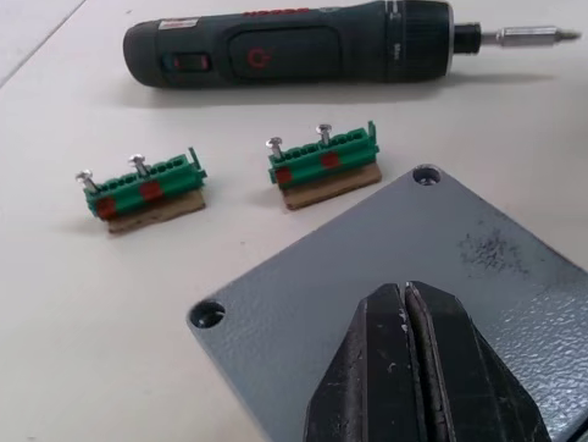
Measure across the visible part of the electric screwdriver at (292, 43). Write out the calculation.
Real span ≈ 23.9 cm
Opposite edges: (123, 49), (578, 35)
Span in pixels = √((578 - 123)² + (49 - 35)²) = 455 px
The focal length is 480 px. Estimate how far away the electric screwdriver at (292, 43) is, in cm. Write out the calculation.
Distance from the camera = focal length · real span / span in pixels = 480 · 23.9 / 455 = 25.2 cm
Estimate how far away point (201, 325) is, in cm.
11.2
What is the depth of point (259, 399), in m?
0.098
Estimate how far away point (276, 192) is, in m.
0.214
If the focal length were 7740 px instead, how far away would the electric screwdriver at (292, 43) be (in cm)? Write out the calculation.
Distance from the camera = focal length · real span / span in pixels = 7740 · 23.9 / 455 = 406.6 cm
